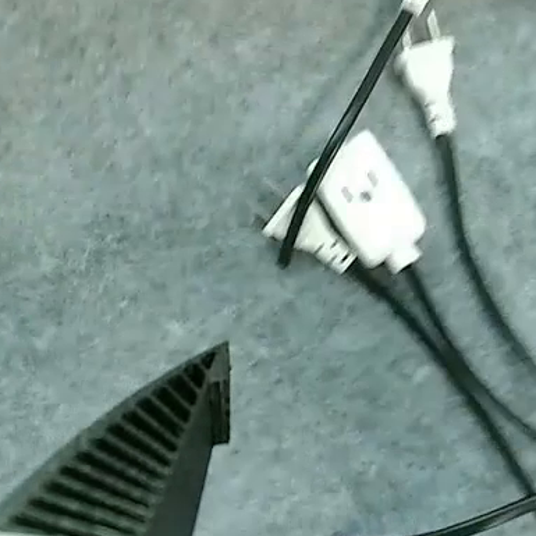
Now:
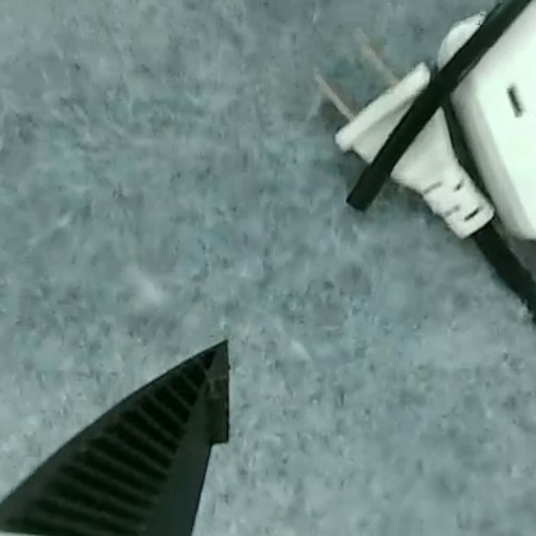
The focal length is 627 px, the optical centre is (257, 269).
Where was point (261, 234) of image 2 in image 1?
[233, 292]
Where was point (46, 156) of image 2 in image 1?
[111, 270]
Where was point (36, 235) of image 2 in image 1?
[109, 314]
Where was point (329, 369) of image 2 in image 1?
[283, 363]
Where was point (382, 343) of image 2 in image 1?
[312, 342]
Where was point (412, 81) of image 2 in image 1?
[295, 193]
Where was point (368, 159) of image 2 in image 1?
[281, 239]
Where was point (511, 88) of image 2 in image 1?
[343, 188]
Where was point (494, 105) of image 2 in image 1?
[336, 198]
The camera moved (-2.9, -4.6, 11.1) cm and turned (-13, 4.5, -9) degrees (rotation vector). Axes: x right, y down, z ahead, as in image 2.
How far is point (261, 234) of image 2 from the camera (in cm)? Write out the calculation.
Same point in image 1: (233, 292)
Lens distortion: small
Corrected for the turn = (233, 292) rotated by (13, -4.5, 9) degrees = (191, 140)
Parallax in y = 140 − 234 = -94 px
Pixels from centre = 140 − 269 = -129 px
Depth = (focal length × move down − pixels from centre × move ahead) / parallax = (627 × (-4.6) − (-129) × 11.1) / (-94) = (-2884.2 − (-1431.9)) / (-94) = -1452.3 / (-94) = 15.4 cm
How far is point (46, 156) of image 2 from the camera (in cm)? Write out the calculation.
Same point in image 1: (111, 270)
Lens distortion: small
Corrected for the turn = (111, 270) rotated by (13, -4.5, 9) degrees = (66, 96)
Parallax in y = 96 − 156 = -60 px
Pixels from centre = 96 − 269 = -173 px
Depth = (focal length × move down − pixels from centre × move ahead) / parallax = (627 × (-4.6) − (-173) × 11.1) / (-60) = (-2884.2 − (-1920.3)) / (-60) = -963.9 / (-60) = 16.1 cm
